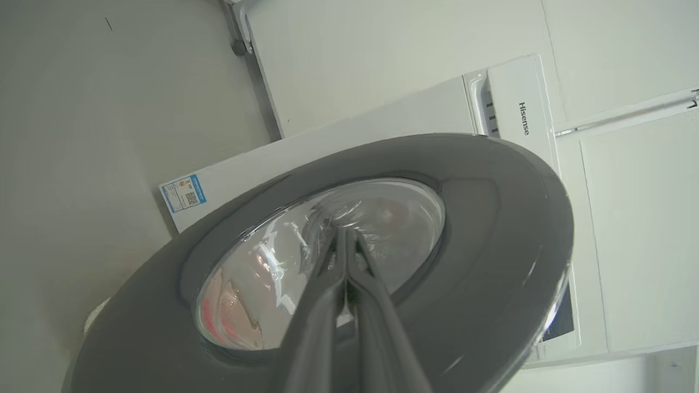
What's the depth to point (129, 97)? roughly 60.3 cm
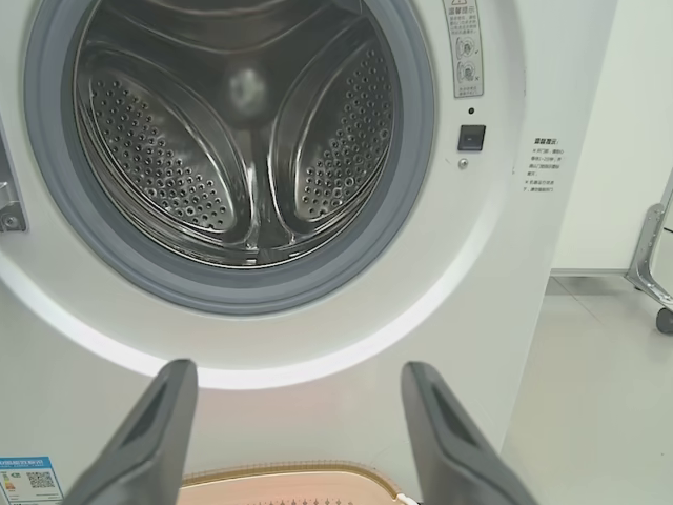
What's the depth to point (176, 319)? roughly 48.2 cm
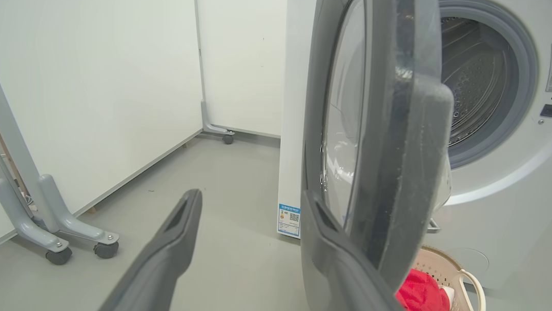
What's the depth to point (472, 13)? roughly 42.8 cm
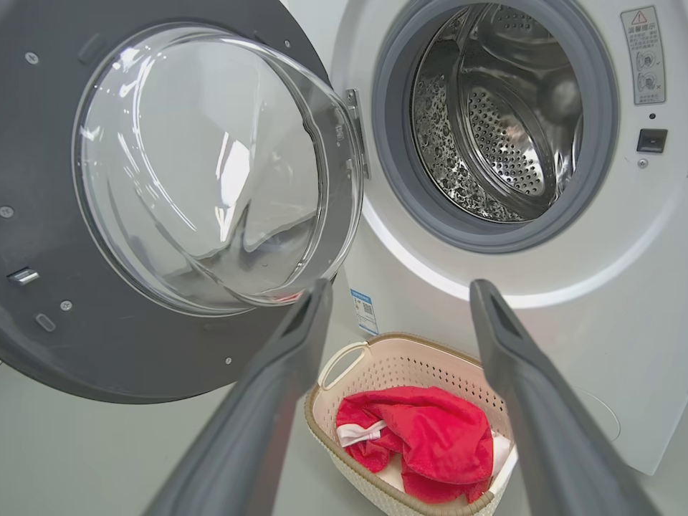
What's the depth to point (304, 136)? roughly 39.2 cm
